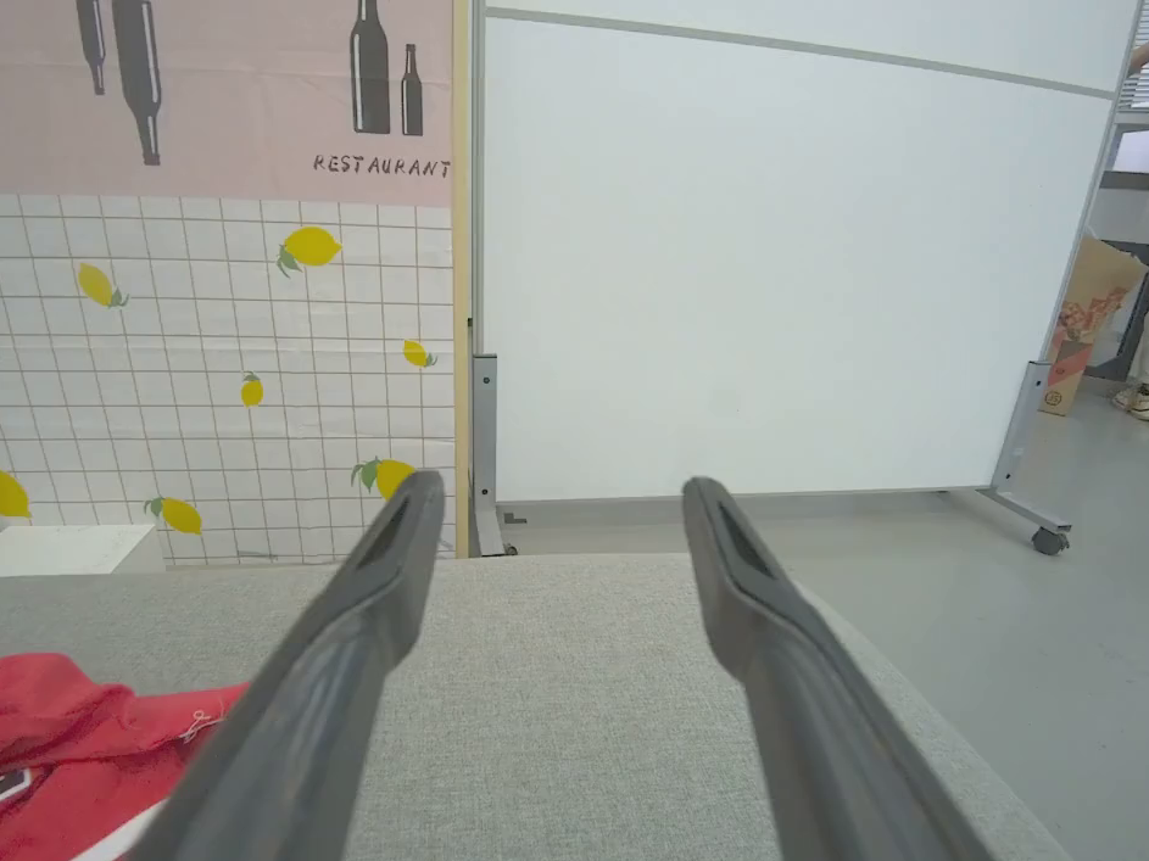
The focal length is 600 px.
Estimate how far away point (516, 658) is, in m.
0.358
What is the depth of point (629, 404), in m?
1.155
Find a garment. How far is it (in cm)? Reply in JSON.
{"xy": [7, 783], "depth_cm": 21.2}
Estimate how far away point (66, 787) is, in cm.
22.0
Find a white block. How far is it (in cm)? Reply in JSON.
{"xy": [105, 549], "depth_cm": 84.1}
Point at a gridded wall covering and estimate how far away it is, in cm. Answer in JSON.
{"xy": [78, 357], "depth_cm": 80.9}
